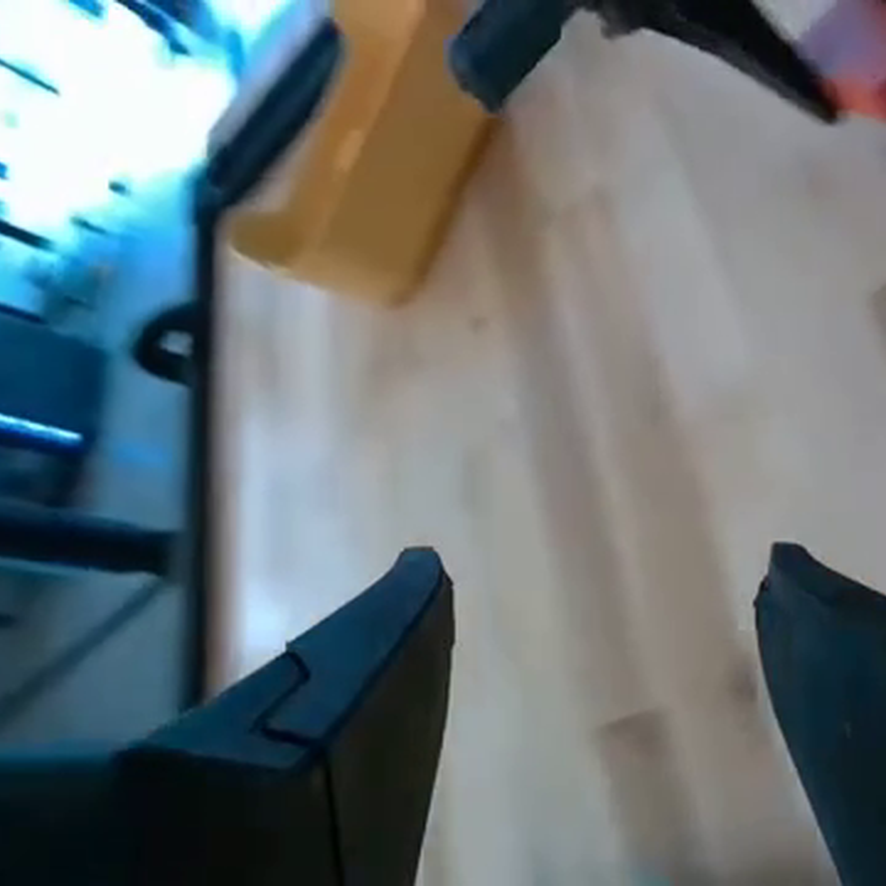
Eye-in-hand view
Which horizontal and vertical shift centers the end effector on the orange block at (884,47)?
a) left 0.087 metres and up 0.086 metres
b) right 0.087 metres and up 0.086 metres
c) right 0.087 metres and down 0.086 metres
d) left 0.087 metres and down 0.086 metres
b
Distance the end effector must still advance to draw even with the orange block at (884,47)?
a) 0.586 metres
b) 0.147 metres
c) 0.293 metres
b
